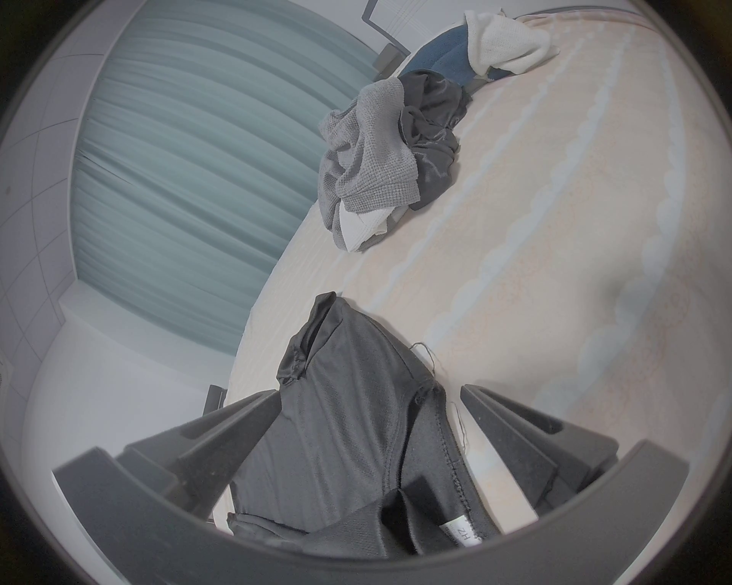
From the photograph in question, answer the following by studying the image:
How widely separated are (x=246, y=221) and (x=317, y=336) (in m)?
1.517

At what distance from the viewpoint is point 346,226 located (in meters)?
0.248

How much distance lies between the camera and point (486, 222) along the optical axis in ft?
0.422

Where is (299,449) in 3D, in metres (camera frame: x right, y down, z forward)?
(-0.075, 0.180, 0.183)

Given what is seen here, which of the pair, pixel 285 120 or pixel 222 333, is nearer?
pixel 285 120

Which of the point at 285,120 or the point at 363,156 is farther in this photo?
the point at 285,120

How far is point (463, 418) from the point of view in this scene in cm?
9.0

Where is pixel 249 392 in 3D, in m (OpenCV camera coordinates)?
(-0.329, 0.286, 0.475)

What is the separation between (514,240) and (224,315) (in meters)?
2.361

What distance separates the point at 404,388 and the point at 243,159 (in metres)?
1.602

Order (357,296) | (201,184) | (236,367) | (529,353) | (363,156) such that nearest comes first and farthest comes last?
(529,353), (363,156), (357,296), (236,367), (201,184)

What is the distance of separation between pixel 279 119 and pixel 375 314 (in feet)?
4.867

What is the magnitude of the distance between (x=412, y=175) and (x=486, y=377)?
177 mm

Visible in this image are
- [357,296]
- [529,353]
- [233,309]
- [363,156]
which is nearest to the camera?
[529,353]

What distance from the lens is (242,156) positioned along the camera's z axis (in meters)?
1.046

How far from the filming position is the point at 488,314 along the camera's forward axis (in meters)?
0.105

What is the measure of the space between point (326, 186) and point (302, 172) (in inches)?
47.54

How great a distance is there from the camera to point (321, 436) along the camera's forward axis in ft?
0.539

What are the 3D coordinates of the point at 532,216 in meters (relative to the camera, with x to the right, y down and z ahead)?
(0.109, -0.049, 0.100)

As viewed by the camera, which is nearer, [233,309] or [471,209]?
[471,209]

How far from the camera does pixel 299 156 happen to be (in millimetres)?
1145

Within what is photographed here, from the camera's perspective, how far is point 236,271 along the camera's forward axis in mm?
1562

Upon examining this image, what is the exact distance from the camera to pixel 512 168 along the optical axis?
12.3 centimetres
